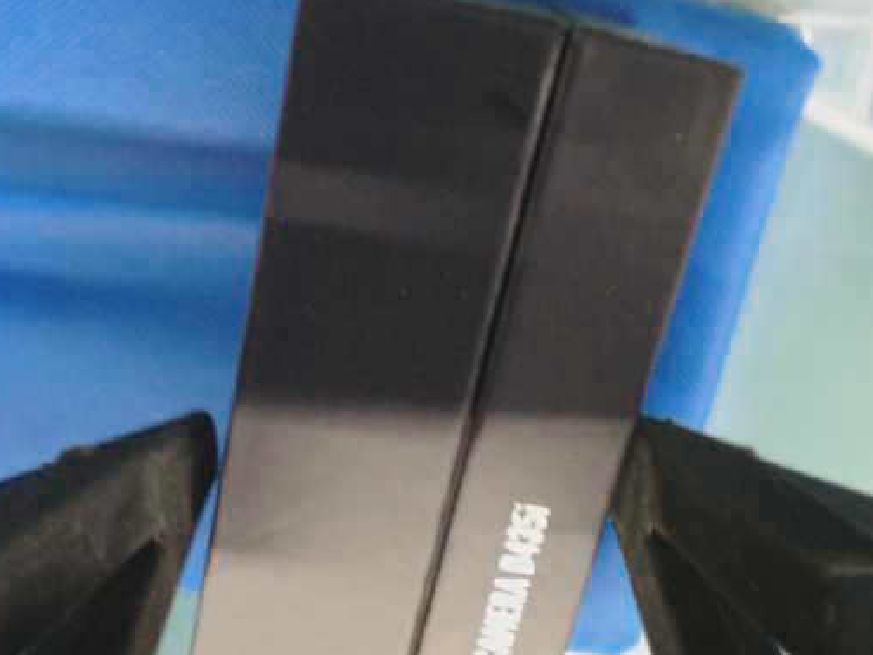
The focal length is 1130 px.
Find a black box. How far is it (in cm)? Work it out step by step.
Position in the image: (640, 113)
Endpoints: (482, 393), (630, 432)
Span in the image = √((630 - 482)² + (432 - 393)²) = 153 px
Physical span ≈ 1.9 cm
Distance = focal length × physical span / span in the image = 1130 × 1.9 / 153 = 14.0 cm
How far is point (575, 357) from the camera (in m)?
0.141
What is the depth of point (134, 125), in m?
0.215
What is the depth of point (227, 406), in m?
0.236
